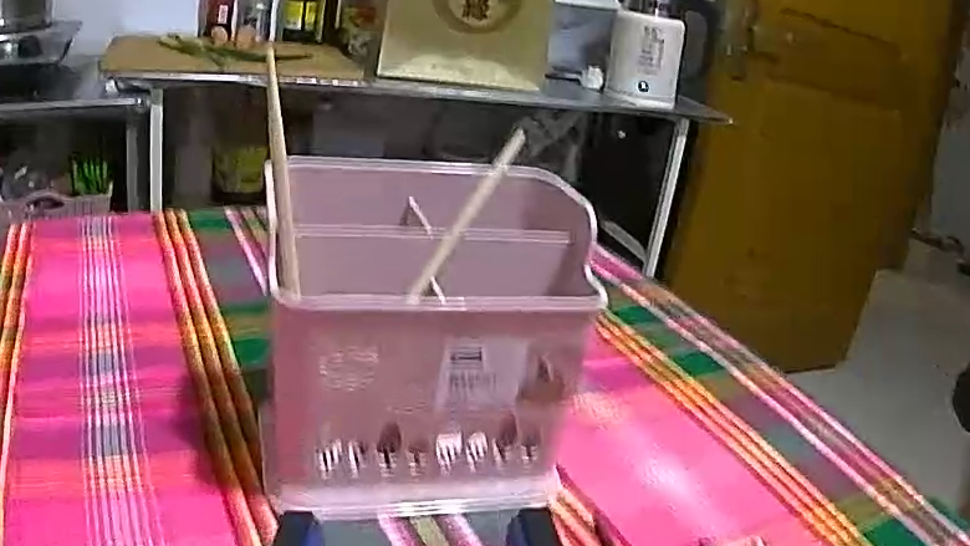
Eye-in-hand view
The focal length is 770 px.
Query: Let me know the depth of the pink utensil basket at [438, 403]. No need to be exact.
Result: I'd estimate 33 cm.
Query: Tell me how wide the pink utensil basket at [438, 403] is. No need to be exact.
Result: 13 cm wide.
